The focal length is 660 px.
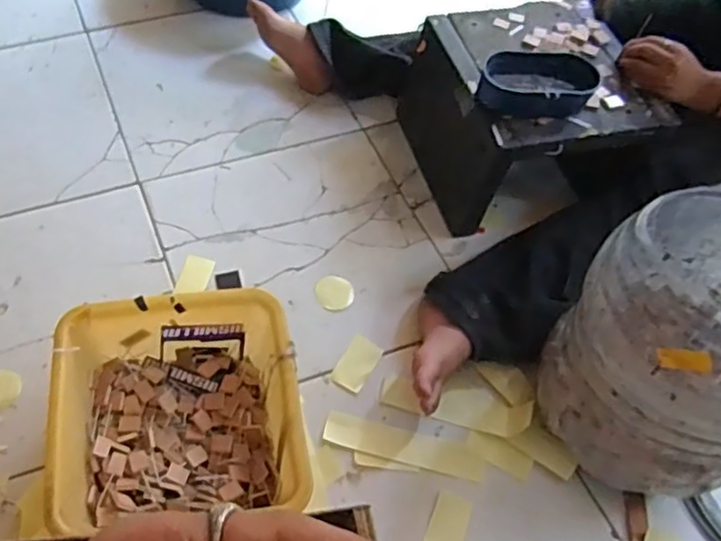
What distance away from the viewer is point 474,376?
3.008ft

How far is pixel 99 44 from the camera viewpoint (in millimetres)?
1130

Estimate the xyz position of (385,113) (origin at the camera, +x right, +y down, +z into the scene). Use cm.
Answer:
(3.9, -27.1, 114.9)

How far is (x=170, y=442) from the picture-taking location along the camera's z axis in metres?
0.758

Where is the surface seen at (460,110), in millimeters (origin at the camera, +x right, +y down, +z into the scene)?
(137, -228, 960)

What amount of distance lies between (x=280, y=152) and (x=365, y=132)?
156 millimetres

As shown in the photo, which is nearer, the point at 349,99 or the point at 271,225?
the point at 271,225

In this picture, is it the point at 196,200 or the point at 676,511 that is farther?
the point at 196,200

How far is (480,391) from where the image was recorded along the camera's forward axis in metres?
0.906

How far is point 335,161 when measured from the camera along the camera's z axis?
1.079 m

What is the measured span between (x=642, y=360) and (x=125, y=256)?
658 mm

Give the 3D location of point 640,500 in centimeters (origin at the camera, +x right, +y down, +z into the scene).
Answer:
(32.6, 27.2, 85.1)

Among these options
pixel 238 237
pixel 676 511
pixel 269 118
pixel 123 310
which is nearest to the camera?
pixel 123 310

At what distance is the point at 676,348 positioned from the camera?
64.3 cm

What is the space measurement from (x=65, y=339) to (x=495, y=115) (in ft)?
2.000

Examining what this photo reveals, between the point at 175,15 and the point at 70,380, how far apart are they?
78.4cm

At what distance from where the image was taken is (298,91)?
1.146m

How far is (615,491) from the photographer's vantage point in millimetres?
857

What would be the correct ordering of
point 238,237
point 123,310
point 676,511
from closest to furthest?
1. point 123,310
2. point 676,511
3. point 238,237

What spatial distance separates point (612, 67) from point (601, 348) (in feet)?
1.503

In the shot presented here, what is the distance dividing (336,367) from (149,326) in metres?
0.254

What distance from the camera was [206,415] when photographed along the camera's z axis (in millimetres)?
787
